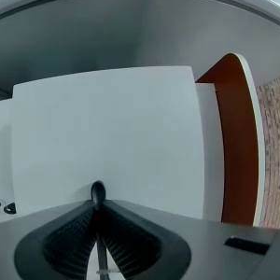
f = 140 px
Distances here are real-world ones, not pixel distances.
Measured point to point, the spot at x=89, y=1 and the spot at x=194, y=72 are 54.0cm apart.
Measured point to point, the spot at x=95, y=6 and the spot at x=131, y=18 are 9.1cm apart.
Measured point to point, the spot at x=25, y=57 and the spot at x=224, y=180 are 59.2cm apart.
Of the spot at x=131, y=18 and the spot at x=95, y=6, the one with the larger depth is the spot at x=131, y=18.
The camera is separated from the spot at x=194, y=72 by 61.5cm.
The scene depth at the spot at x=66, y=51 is 34.5cm.
